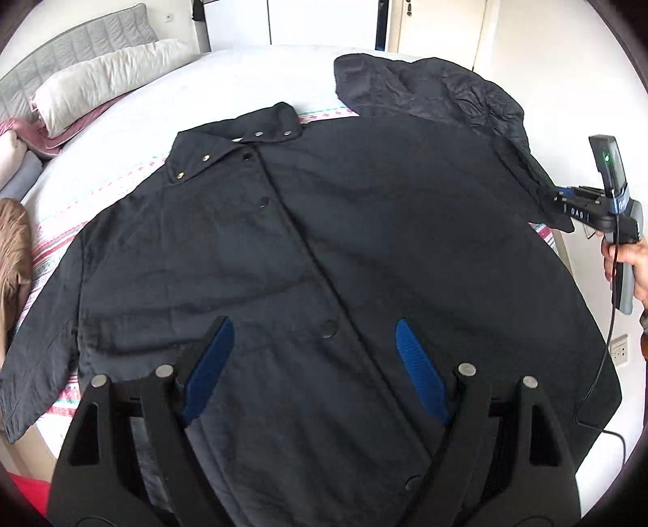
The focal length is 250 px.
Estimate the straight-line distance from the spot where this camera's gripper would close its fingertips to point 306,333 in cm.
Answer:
7.7

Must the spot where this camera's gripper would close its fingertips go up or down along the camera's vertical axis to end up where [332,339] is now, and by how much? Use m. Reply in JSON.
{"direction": "down", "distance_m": 0.033}

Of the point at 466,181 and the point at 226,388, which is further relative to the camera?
the point at 466,181

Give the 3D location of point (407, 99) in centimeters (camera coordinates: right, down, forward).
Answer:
(19.6, -33.3, 42.6)

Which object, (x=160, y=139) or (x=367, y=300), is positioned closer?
(x=367, y=300)

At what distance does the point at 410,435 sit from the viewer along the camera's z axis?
15.1cm

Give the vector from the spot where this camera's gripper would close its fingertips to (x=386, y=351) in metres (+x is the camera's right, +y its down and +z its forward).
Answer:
(0.061, 0.045, 0.064)

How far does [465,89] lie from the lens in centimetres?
40.1

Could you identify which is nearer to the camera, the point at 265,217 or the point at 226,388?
the point at 226,388

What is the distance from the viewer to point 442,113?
0.405 m

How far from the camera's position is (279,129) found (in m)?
0.344

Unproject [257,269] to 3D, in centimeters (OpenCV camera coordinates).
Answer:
(-5.7, 1.2, 24.1)

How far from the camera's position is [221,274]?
0.238 m

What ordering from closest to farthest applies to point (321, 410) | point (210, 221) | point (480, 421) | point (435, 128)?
point (480, 421) < point (321, 410) < point (210, 221) < point (435, 128)

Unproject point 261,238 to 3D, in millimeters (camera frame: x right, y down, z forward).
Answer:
(-57, -20, 264)

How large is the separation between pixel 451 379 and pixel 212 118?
1.906ft

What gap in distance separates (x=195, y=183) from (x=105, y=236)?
16.3cm

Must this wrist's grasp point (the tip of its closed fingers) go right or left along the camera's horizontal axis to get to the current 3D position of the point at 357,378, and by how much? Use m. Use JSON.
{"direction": "right", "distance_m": 0.034}

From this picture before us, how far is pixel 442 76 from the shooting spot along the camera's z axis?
40.7cm

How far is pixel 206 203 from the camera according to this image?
0.285 meters

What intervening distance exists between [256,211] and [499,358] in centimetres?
31.1

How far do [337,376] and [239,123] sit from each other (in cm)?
38.3

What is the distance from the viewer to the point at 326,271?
0.780 feet

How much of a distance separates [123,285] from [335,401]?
0.261 metres

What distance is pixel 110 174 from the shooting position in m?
0.369

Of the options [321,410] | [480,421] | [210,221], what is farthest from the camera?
[210,221]

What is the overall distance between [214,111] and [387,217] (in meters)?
0.471
